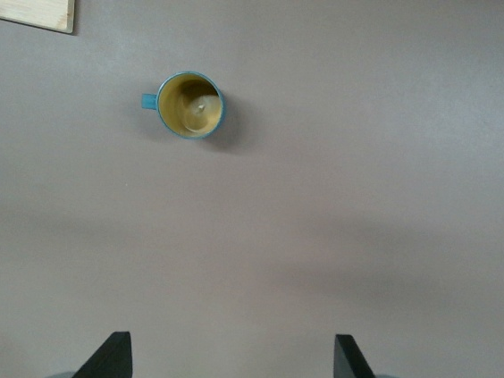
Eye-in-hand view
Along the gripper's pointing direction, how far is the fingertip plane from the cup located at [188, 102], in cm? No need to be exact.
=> 38
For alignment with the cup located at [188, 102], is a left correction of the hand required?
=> yep
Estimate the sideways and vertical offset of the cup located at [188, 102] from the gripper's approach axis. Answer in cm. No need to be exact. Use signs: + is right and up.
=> (-9, 19)
